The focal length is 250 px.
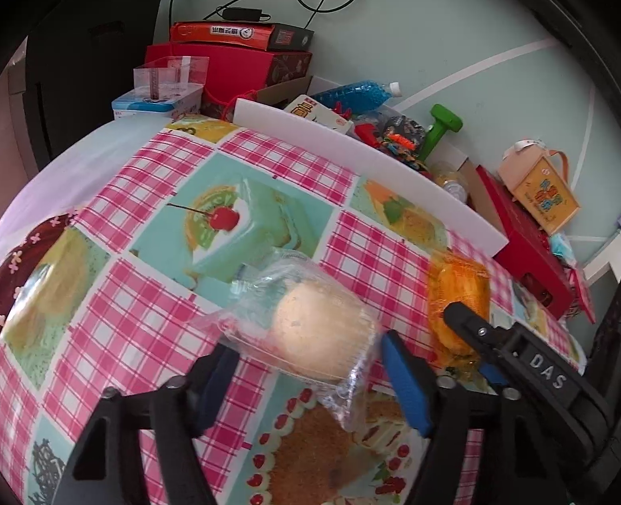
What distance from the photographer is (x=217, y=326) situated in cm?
13.0

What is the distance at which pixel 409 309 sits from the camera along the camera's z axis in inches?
6.95

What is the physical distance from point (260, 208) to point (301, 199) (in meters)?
0.035

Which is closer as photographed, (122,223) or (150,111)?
(122,223)

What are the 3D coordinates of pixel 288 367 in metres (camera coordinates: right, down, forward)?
(-0.010, 0.052, 0.103)

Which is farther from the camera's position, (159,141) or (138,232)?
(159,141)

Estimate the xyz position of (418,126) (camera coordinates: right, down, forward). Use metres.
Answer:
(0.222, -0.265, 0.428)

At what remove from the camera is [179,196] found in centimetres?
16.3

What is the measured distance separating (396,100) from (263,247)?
49.7cm

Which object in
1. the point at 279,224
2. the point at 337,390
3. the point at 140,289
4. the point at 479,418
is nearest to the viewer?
the point at 479,418

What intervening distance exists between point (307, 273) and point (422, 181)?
8.29 inches

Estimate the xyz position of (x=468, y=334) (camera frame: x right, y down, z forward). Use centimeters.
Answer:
(9.9, 4.9, 12.4)

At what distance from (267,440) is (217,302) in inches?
3.34

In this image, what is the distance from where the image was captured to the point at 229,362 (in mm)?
88

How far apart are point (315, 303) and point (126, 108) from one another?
42.7cm

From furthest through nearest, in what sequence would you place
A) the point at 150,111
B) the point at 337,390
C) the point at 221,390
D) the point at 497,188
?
the point at 497,188, the point at 150,111, the point at 337,390, the point at 221,390

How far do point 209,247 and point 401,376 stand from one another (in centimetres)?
13.5

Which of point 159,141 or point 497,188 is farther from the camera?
point 497,188

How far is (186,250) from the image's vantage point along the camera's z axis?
147 millimetres

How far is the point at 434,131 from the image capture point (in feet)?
1.399

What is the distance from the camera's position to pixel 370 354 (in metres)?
0.103

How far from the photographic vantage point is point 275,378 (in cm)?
12.3

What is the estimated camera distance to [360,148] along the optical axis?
0.840 ft
